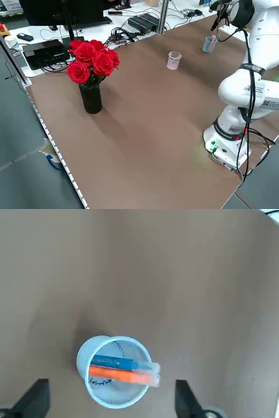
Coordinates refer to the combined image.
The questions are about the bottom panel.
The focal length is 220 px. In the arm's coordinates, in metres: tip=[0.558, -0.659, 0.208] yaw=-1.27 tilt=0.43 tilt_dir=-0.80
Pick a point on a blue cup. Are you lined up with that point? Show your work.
Blue cup: at (85, 359)
Going straight down, the gripper lands at: (84, 360)
Error right in the image ≈ 0.005 m
Error up in the image ≈ -0.001 m
Image right, in the arm's axes = (cos(yaw), sin(yaw)) = (cos(-1.27), sin(-1.27)) = (0.296, -0.955)
Image up, in the arm's axes = (-sin(yaw), cos(yaw)) = (0.955, 0.296)
Move = error right × image right + error up × image up = 0.005 × (0.296, -0.955) + (-0.001) × (0.955, 0.296) = (0.001, -0.005) m
New position = tip + move = (0.558, -0.659) + (0.001, -0.005) = (0.559, -0.664) m
Length of the move = √(0.001² + (-0.005)²) = 0.005 m
Lined up (within 0.02 m)? 0.005 < 0.02, so yes
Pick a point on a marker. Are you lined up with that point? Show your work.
Marker: at (113, 362)
Going straight down, the gripper lands at: (84, 360)
Error right in the image ≈ 0.042 m
Error up in the image ≈ -0.007 m
Image right, in the arm's axes = (cos(yaw), sin(yaw)) = (cos(-1.27), sin(-1.27)) = (0.296, -0.955)
Image up, in the arm's axes = (-sin(yaw), cos(yaw)) = (0.955, 0.296)
Move = error right × image right + error up × image up = 0.042 × (0.296, -0.955) + (-0.007) × (0.955, 0.296) = (0.006, -0.042) m
New position = tip + move = (0.558, -0.659) + (0.006, -0.042) = (0.564, -0.701) m
Length of the move = √(0.006² + (-0.042)²) = 0.042 m
Lined up (within 0.02 m)? 0.042 ≥ 0.02, so no
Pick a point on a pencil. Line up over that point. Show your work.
Pencil: at (119, 375)
Going straight down, the gripper lands at: (84, 360)
Error right in the image ≈ 0.044 m
Error up in the image ≈ -0.021 m
Image right, in the arm's axes = (cos(yaw), sin(yaw)) = (cos(-1.27), sin(-1.27)) = (0.296, -0.955)
Image up, in the arm's axes = (-sin(yaw), cos(yaw)) = (0.955, 0.296)
Move = error right × image right + error up × image up = 0.044 × (0.296, -0.955) + (-0.021) × (0.955, 0.296) = (-0.007, -0.048) m
New position = tip + move = (0.558, -0.659) + (-0.007, -0.048) = (0.551, -0.707) m
Length of the move = √((-0.007)² + (-0.048)²) = 0.049 m
Already lined up (within 0.02 m)? 0.049 ≥ 0.02, so no
